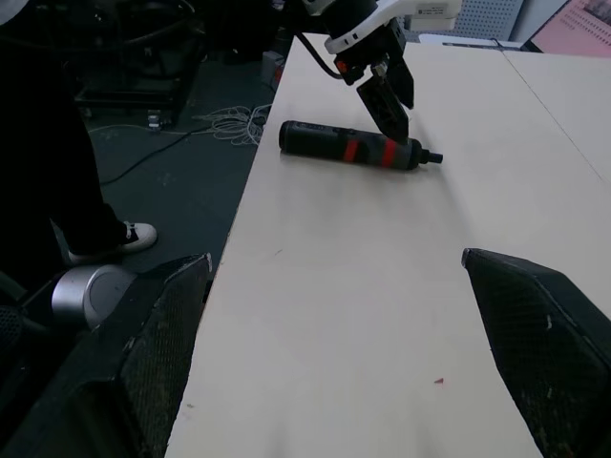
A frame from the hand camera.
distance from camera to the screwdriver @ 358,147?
394 mm

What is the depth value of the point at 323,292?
289 mm

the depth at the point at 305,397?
231 mm

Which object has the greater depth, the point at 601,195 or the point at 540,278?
the point at 601,195

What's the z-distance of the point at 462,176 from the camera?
396 mm

